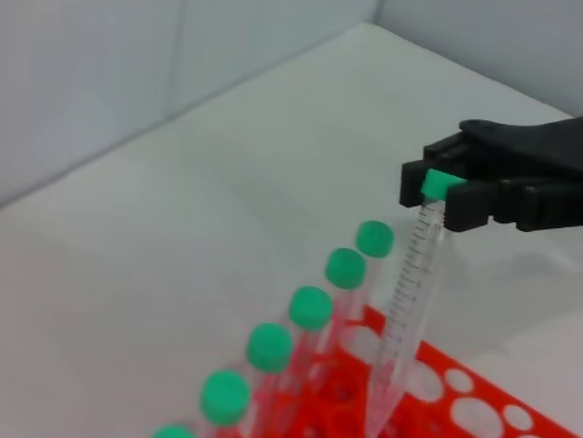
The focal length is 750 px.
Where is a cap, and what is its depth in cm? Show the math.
Location: (311, 304)
Endpoints: (310, 286), (310, 330)
Span in pixels = 330 - 286 = 44 px
Actual span ≈ 2.2 cm
Distance from the camera = focal length × actual span / span in pixels = 750 × 2.2 / 44 = 37.5 cm
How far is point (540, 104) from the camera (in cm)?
85.9
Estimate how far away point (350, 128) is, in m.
0.74
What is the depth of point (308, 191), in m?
0.65
